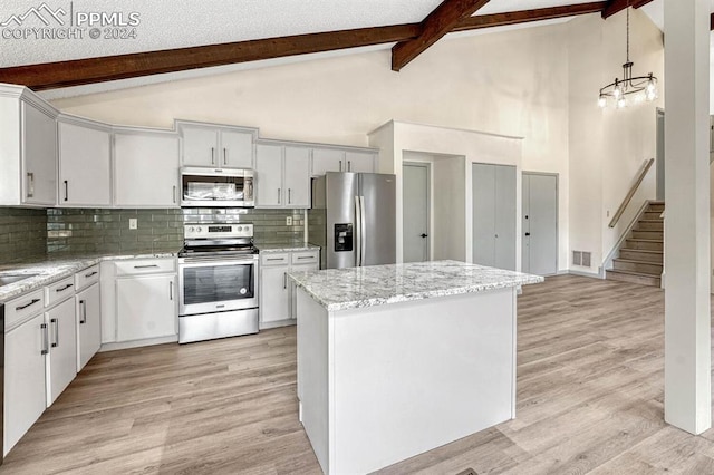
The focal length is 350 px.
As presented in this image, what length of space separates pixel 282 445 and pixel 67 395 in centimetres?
182

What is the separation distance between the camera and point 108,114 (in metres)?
3.91

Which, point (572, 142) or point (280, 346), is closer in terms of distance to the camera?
point (280, 346)

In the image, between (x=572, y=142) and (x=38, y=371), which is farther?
(x=572, y=142)

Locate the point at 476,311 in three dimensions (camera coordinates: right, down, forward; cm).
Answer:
(71, 44, 205)

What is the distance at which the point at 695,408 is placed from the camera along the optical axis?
205 cm

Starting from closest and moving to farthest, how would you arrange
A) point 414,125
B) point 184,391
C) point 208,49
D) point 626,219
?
point 184,391 < point 208,49 < point 414,125 < point 626,219

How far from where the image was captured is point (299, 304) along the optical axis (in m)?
2.21

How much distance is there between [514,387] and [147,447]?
2.26 meters

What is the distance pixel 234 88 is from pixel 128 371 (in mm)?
3428

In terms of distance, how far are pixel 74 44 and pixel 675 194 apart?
14.0ft

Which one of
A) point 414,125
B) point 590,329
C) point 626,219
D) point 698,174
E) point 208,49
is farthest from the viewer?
point 626,219

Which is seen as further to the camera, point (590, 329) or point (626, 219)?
point (626, 219)

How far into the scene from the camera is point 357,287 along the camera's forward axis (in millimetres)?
1908

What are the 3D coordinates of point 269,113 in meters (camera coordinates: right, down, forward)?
(-1.17, -1.67, 4.64)

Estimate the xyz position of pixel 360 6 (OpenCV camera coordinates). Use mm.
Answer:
(38, -2271, 3393)

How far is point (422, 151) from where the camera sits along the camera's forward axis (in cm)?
500

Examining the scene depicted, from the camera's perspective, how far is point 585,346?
3504mm

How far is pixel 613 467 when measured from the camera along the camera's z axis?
1.82 meters

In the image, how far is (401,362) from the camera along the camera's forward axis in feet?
6.06

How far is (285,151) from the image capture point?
14.3 feet

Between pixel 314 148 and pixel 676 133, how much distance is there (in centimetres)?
353

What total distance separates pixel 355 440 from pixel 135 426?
1.49 meters
